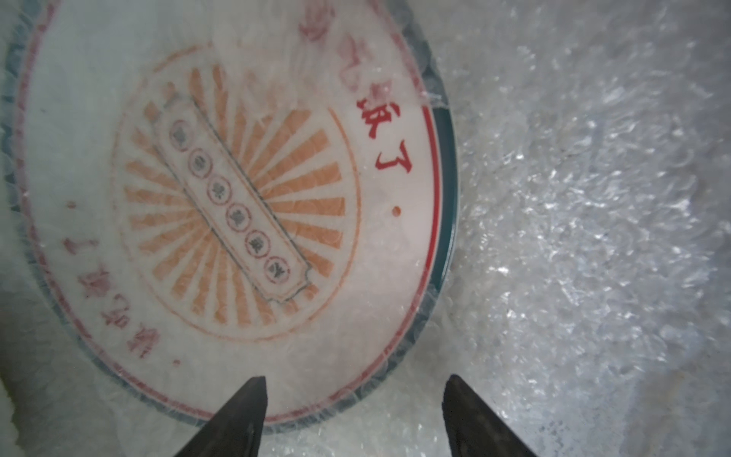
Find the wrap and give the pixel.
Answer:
(594,206)

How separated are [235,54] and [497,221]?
108 millimetres

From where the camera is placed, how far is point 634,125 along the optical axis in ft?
0.26

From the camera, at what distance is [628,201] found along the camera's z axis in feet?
0.27

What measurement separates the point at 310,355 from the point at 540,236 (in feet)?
0.32

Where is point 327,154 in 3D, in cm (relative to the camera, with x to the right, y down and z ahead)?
(-1.2, -2.6, 9.3)

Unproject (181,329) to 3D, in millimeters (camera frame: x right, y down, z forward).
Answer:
(-83, 42, 118)

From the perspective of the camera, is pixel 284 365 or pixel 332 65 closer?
pixel 332 65

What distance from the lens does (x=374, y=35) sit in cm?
8.4

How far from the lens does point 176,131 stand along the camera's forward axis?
10.0cm

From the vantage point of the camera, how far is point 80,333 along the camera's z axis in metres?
0.13

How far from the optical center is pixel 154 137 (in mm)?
102

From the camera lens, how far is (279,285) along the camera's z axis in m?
0.11

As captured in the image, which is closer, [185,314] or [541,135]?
[541,135]

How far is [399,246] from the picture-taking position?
95 mm

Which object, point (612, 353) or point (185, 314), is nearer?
point (612, 353)

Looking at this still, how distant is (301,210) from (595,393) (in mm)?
127

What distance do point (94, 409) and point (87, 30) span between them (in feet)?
0.56

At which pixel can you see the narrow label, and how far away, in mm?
(229, 206), 103 mm
